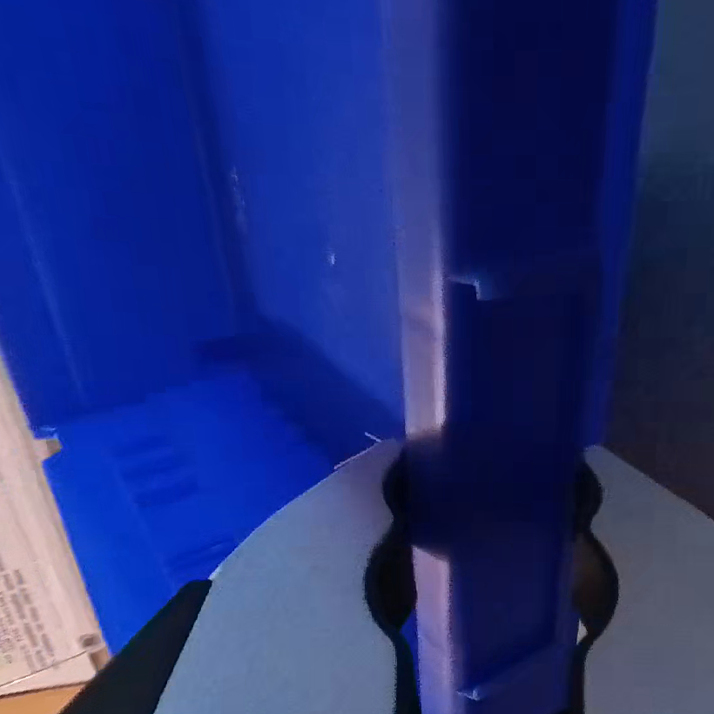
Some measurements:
Which lies at the greater depth: point x=5, y=604 or point x=130, y=82?
Point x=5, y=604
What's the camera depth reading for point x=130, y=23? Roughly is fine.
About 13in
From where this photo was taken, how far away is point x=41, y=84? Roughly is fine.
About 13in
